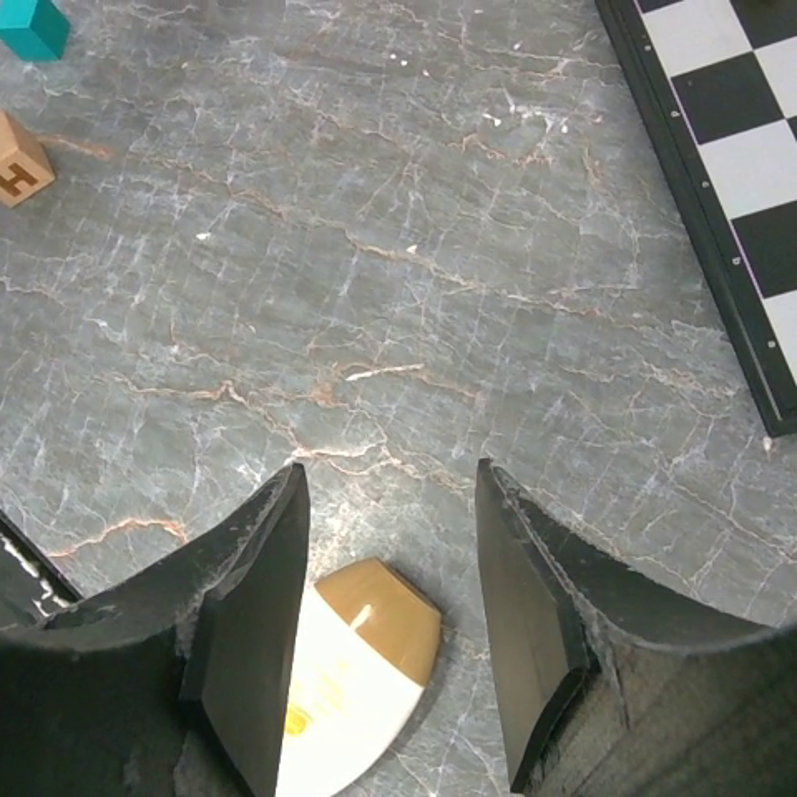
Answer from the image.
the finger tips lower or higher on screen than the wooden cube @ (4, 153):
lower
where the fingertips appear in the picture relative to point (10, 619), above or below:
above
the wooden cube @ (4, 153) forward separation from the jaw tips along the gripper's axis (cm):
23.7
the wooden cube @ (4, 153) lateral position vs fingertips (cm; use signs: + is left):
19.4
